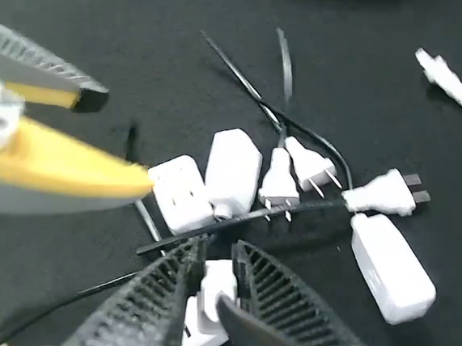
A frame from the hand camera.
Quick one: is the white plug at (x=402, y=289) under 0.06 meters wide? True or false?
true

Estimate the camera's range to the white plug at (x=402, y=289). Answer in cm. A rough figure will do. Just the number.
17

